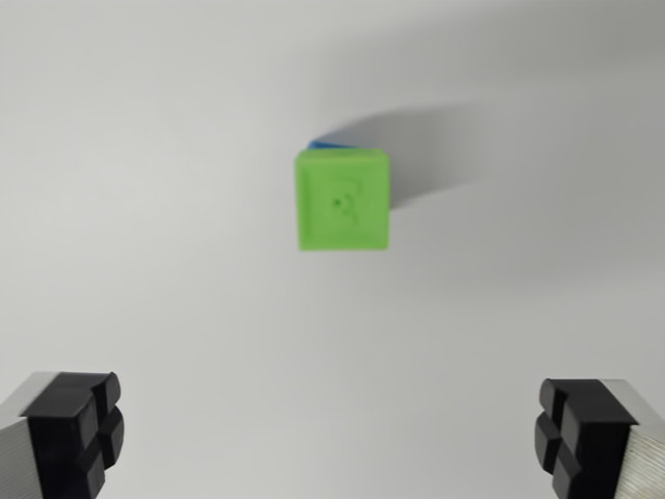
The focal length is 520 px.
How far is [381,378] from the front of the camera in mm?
456

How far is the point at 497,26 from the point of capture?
375 millimetres

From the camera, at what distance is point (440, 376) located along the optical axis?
455mm

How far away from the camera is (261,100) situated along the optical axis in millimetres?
391

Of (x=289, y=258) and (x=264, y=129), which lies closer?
(x=264, y=129)

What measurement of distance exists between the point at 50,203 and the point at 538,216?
38.2 centimetres

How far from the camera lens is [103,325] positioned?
17.50 inches

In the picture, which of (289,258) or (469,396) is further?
(469,396)

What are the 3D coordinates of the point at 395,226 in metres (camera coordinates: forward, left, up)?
(0.417, -0.043, 0.020)

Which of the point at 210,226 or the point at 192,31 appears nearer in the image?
the point at 192,31

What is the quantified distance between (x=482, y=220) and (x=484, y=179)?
33 millimetres

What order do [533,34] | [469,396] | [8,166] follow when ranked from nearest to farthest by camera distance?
[533,34], [8,166], [469,396]

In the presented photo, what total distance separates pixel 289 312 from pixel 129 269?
134mm

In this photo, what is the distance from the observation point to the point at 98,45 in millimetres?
381

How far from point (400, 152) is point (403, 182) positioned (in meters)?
0.023

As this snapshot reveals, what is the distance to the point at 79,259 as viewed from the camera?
42.8 centimetres

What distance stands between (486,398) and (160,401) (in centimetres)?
28.6

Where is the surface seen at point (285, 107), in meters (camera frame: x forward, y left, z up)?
(0.392, 0.041, 0.107)

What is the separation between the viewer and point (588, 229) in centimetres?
41.6

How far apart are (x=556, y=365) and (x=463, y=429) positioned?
9.8cm

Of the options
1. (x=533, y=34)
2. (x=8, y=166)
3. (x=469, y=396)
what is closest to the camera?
(x=533, y=34)

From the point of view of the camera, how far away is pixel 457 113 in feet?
1.286

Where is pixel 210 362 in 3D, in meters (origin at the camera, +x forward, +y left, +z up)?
(0.453, 0.112, -0.095)
